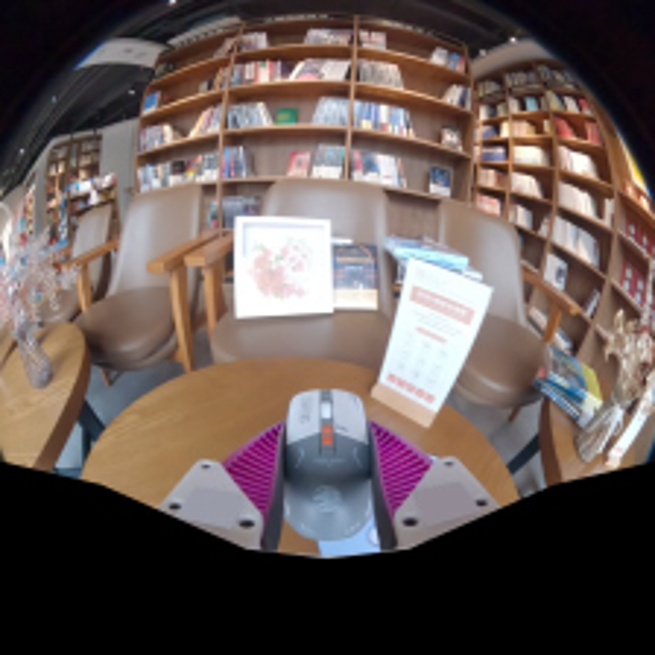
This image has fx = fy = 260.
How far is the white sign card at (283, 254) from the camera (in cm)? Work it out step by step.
True size ≈ 28.6 cm
Endpoints: (283, 217), (283, 314)
Apparent size = 314 - 217 = 97 px
Depth = focal length × true size / apparent size = 260 × 28.6 / 97 = 76.7 cm
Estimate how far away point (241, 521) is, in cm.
6.2
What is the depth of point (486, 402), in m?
0.573
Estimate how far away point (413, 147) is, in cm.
147.8
